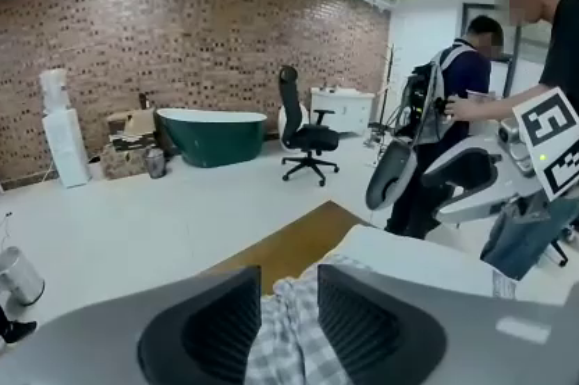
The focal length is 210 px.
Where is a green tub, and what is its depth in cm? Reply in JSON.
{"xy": [208, 141], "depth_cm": 224.0}
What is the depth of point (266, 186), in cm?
210.7
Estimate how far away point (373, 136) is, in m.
3.69
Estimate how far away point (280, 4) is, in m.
2.64
